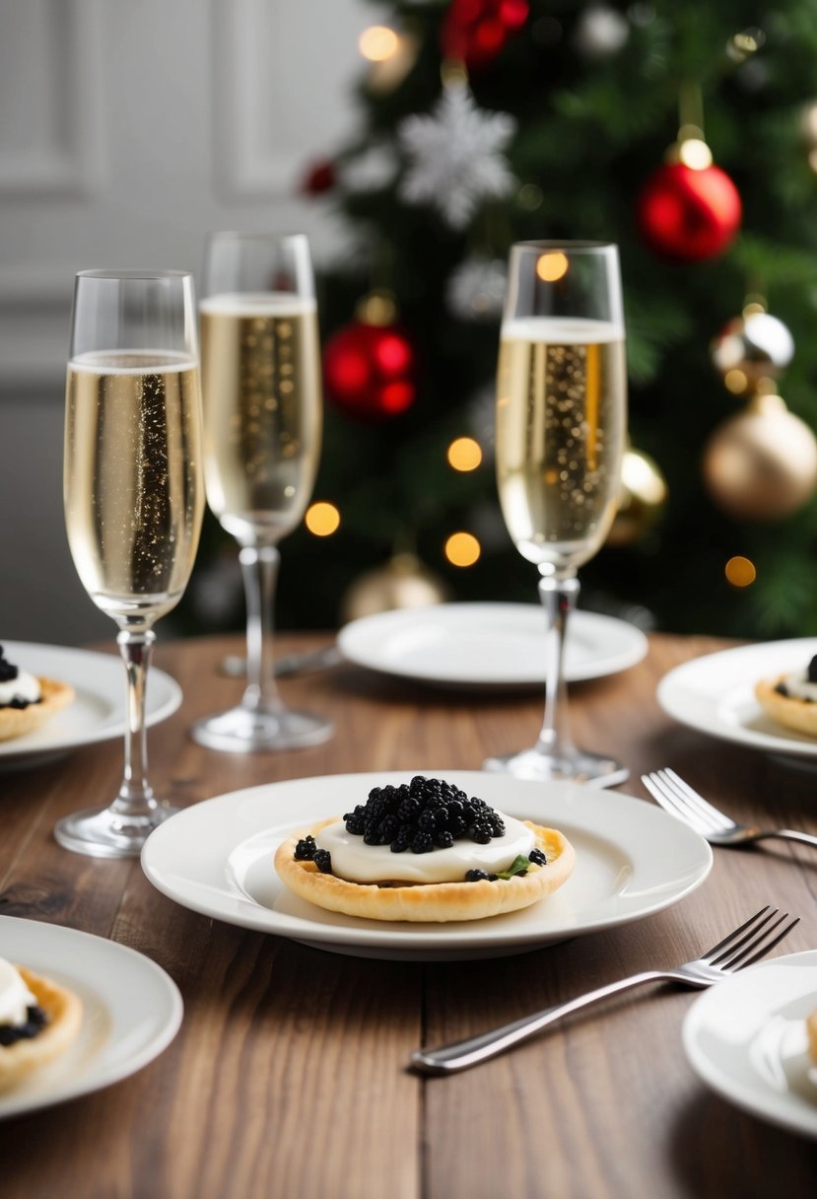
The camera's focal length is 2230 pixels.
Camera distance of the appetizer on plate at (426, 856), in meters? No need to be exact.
Maybe 0.79 m.

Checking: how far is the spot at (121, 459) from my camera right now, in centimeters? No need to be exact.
I'd say 90 cm.

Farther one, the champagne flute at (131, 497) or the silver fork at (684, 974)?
the champagne flute

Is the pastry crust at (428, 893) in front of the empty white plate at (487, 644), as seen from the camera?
yes

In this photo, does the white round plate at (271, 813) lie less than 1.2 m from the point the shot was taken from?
yes

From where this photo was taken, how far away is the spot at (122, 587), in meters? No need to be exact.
Its depth is about 0.92 m.

